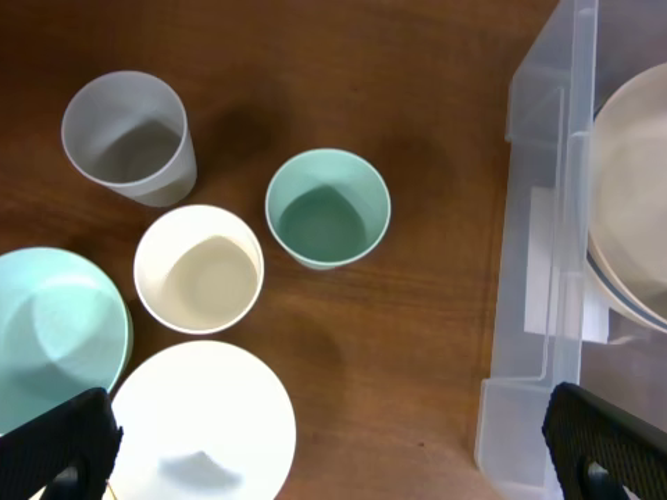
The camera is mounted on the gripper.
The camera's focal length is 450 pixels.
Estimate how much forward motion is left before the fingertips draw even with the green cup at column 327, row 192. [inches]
10.4
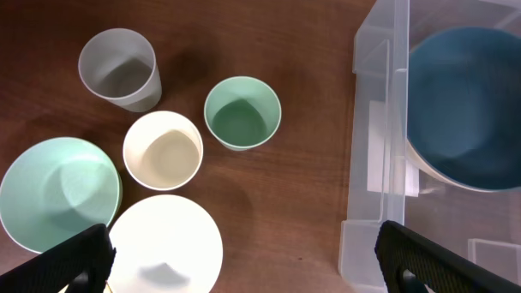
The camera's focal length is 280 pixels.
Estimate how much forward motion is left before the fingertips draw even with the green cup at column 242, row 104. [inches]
10.5
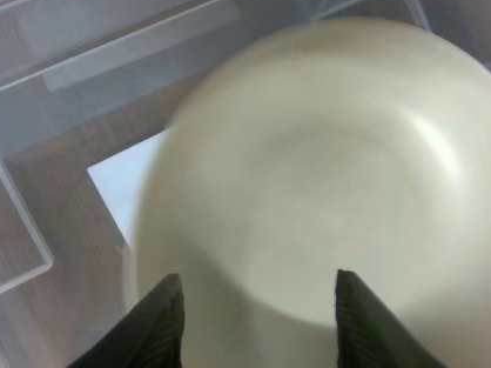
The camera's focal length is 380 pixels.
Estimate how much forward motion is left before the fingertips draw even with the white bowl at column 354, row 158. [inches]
5.2
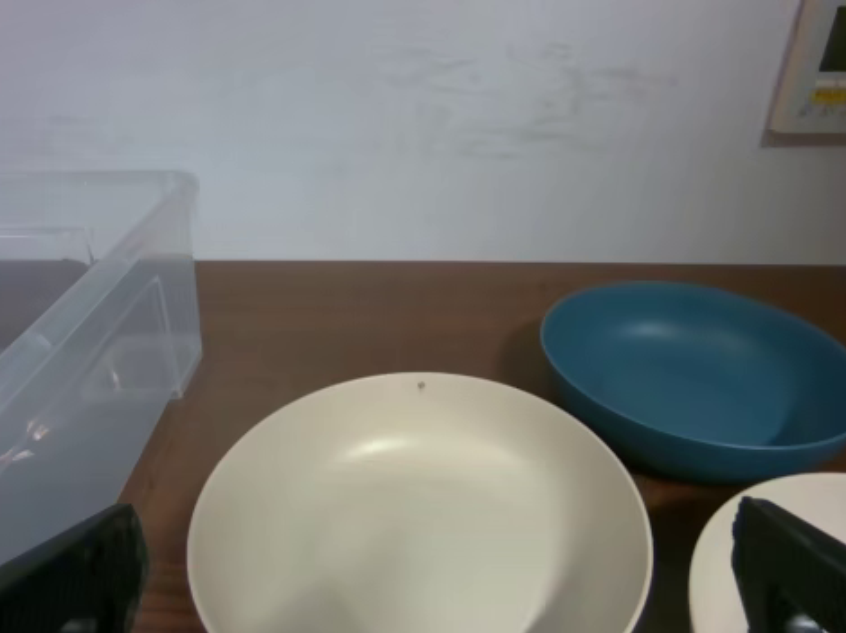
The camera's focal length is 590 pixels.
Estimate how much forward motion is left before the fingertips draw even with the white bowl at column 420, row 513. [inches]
7.0
